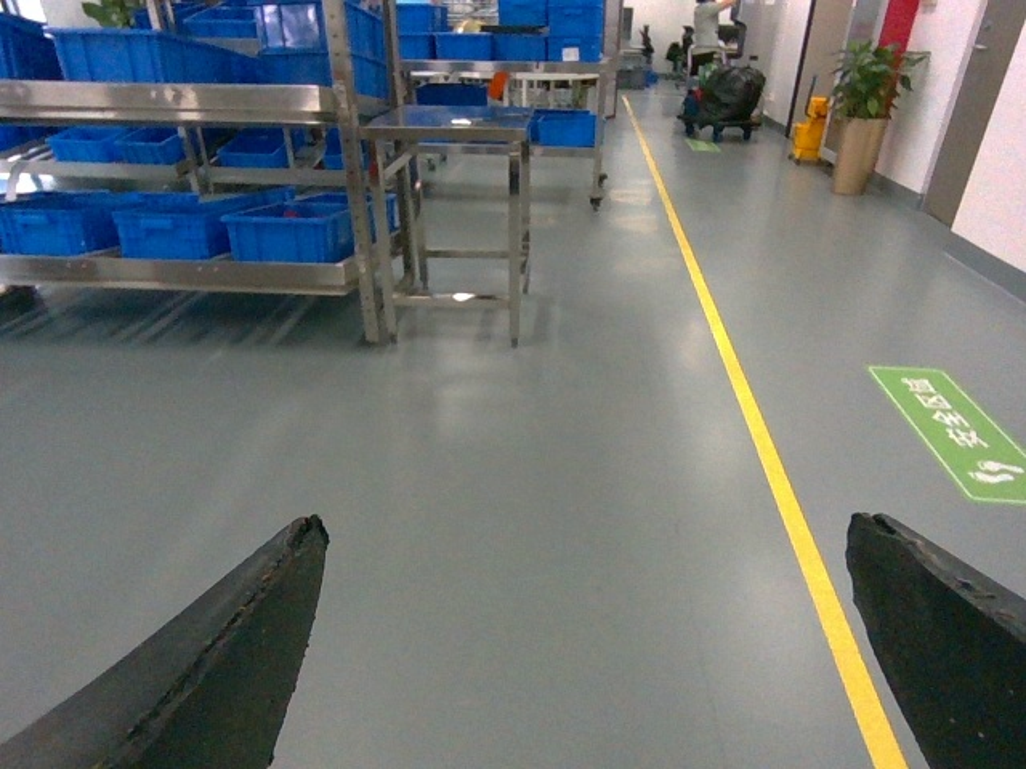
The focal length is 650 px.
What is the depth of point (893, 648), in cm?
9.0
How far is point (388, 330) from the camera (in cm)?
245.7
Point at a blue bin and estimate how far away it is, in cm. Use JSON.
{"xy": [308, 233], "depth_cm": 211.5}
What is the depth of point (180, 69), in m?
2.020
